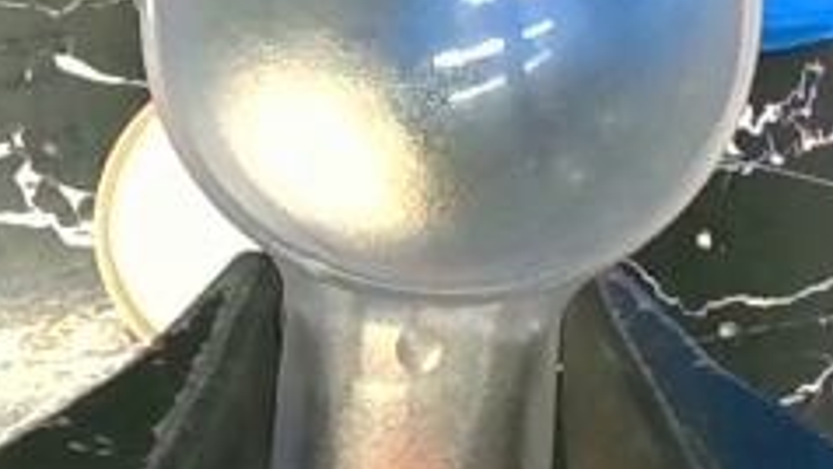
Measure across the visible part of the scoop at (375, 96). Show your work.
Physical span ~ 5.8 cm
Edge pixels: (150, 85), (737, 114)
Apparent span = sqrt((737 - 150)**2 + (114 - 85)**2) = 588 px
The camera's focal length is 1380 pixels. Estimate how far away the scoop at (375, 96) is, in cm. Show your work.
Depth = focal length * physical span / apparent span = 1380 * 5.8 / 588 = 13.6 cm
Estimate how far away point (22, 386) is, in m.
0.360
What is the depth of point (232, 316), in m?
0.123
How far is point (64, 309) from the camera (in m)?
0.363
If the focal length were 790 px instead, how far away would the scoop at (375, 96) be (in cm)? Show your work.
Depth = focal length * physical span / apparent span = 790 * 5.8 / 588 = 7.8 cm
